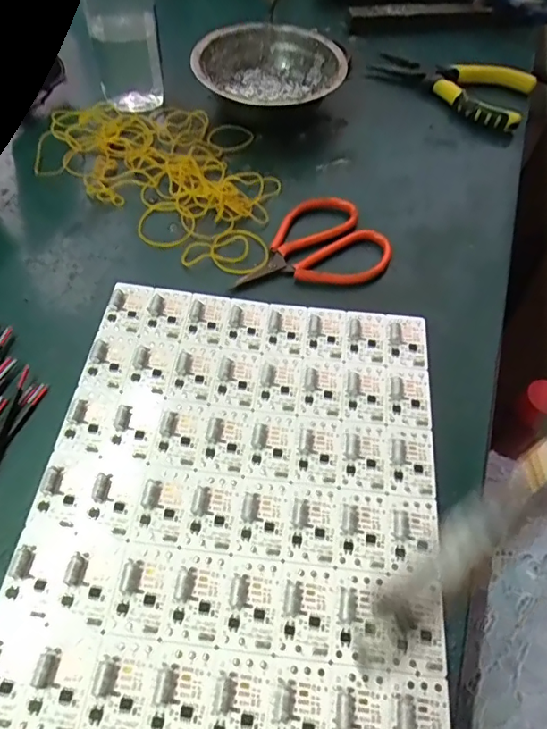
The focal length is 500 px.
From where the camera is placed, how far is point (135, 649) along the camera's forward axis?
221 millimetres

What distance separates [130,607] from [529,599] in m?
0.211

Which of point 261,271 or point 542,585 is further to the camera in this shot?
point 261,271

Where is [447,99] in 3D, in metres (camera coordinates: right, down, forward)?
(0.155, -0.236, 0.447)

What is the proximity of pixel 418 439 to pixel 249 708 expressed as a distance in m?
0.155

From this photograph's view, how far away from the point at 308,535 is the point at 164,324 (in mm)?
155

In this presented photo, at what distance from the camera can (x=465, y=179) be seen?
0.402 m

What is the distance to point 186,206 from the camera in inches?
14.80

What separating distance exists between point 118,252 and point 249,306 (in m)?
0.104

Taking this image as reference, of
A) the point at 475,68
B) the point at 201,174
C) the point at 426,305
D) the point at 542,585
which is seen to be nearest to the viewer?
the point at 542,585

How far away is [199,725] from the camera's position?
209mm

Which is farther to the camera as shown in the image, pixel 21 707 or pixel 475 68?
pixel 475 68

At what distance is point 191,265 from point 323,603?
0.228 m

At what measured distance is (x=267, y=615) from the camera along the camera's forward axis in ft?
0.762

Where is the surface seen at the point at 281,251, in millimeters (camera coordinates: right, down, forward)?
(6, -79, 352)

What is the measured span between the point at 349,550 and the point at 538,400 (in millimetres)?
616

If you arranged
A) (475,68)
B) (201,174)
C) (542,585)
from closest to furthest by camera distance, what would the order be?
(542,585)
(201,174)
(475,68)

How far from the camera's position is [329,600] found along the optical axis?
0.237 meters

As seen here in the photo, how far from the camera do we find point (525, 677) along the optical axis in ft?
0.785

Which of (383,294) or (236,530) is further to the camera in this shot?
(383,294)

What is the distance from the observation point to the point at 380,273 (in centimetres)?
34.8

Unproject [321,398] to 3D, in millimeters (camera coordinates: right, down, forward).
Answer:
(28, 20, 296)

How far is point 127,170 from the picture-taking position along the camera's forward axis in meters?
0.393
